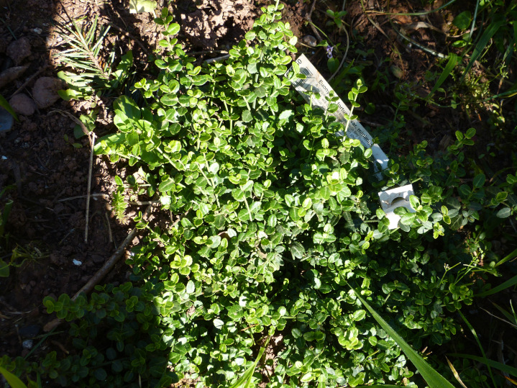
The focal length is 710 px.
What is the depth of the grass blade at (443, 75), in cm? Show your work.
Edge pixels: (452, 53), (430, 97)
True span ≈ 6.0 cm
Span in pixels = √((452 - 430)² + (97 - 53)²) = 49 px
Depth = focal length · true span / span in pixels = 710 · 6.0 / 49 = 86.9 cm
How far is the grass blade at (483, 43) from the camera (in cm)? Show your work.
Edge pixels: (502, 20), (463, 74)
True span ≈ 8.1 cm
Span in pixels = √((502 - 463)² + (74 - 20)²) = 67 px
Depth = focal length · true span / span in pixels = 710 · 8.1 / 67 = 85.8 cm
